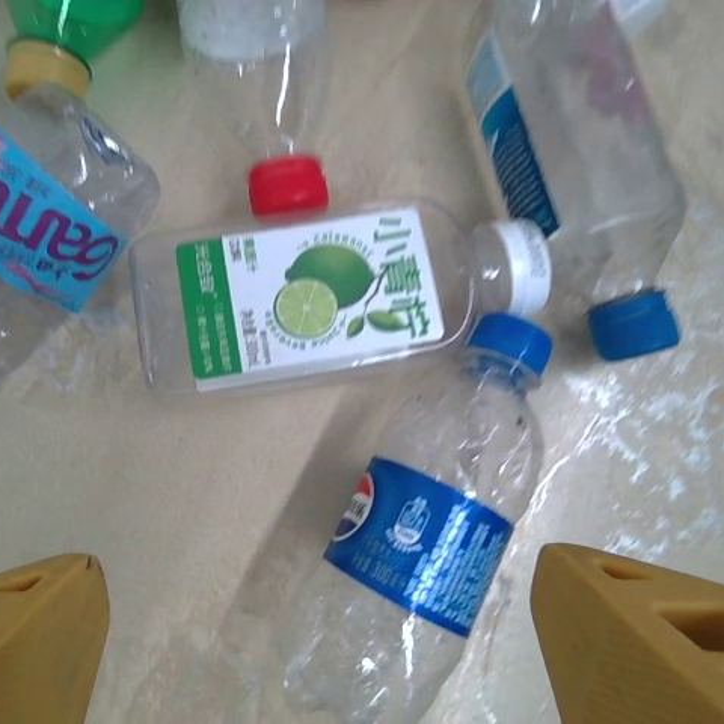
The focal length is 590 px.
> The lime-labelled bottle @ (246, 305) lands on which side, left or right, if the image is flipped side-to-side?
right
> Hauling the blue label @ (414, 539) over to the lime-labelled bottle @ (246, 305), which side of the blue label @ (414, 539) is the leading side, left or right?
left
